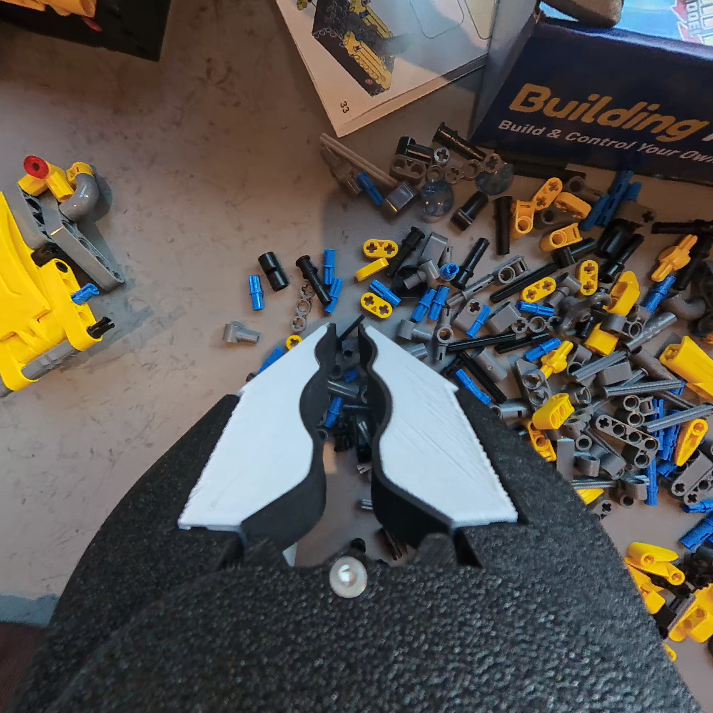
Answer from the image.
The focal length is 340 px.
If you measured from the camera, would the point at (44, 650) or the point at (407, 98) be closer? point at (44, 650)
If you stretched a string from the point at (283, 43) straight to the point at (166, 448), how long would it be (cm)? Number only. 19.4
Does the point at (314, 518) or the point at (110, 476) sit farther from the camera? point at (110, 476)
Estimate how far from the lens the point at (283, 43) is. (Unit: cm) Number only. 15.0
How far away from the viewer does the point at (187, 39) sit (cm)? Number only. 15.0
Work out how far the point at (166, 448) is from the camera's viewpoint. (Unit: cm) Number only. 16.4
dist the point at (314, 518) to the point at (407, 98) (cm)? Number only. 17.1
